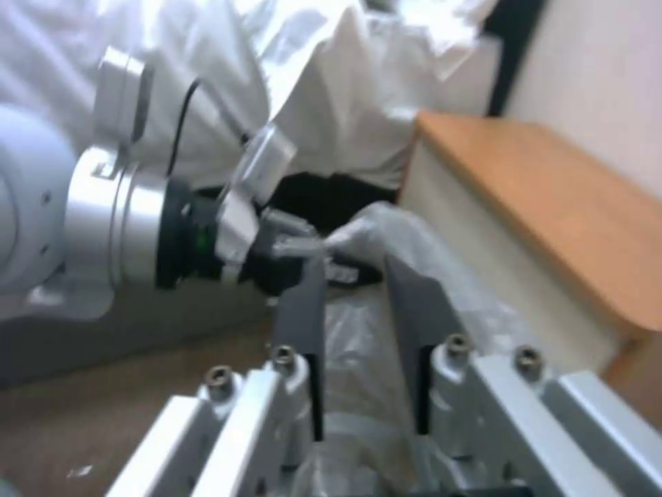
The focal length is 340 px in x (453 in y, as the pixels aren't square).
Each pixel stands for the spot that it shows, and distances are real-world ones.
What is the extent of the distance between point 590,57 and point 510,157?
0.28m

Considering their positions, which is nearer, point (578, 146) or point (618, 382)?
point (618, 382)

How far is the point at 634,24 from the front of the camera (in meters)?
0.56

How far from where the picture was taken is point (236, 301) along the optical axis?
0.73 m

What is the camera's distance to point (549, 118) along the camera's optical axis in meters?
0.69

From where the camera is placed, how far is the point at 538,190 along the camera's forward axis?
17.41 inches

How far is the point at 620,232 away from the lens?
410 mm

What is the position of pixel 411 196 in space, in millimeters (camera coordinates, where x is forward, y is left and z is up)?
(595, -140, 66)

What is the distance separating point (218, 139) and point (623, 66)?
2.238 feet

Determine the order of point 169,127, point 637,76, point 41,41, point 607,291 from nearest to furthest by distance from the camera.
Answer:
point 607,291 < point 41,41 < point 169,127 < point 637,76

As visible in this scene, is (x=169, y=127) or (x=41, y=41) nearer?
(x=41, y=41)

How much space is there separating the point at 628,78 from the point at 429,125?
35.9 cm

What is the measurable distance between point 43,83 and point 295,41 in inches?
11.74

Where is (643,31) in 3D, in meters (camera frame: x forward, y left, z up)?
(0.547, -0.508, 0.262)

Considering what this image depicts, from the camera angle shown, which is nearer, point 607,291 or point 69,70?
point 607,291

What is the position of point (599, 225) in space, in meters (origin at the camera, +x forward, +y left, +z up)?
(0.410, -0.329, 0.019)

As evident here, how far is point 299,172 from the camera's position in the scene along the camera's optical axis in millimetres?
595

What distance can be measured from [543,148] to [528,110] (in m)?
0.20

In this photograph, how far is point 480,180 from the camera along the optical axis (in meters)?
0.43

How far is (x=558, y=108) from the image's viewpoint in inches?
26.58

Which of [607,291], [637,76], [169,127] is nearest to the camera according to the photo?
[607,291]

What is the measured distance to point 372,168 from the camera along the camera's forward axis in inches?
26.02

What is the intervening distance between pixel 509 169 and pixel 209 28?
43.6 cm
